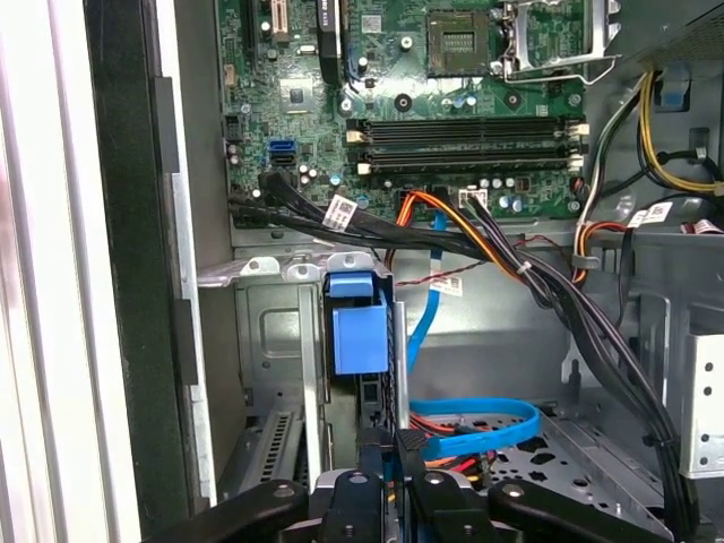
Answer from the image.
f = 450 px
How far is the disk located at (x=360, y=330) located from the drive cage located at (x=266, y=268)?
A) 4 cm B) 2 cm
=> A
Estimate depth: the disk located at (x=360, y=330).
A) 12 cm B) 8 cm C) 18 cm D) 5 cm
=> C
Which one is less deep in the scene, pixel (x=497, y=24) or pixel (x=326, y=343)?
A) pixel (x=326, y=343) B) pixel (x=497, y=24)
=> A
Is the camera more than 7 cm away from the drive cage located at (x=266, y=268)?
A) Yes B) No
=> A
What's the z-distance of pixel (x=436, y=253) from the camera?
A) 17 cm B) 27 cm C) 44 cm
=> B
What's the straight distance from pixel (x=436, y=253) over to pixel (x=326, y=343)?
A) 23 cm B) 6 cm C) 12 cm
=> C
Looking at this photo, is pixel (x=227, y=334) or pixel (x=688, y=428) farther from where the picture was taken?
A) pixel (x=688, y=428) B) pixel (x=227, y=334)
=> B
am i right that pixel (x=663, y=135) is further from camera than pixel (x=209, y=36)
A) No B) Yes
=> B
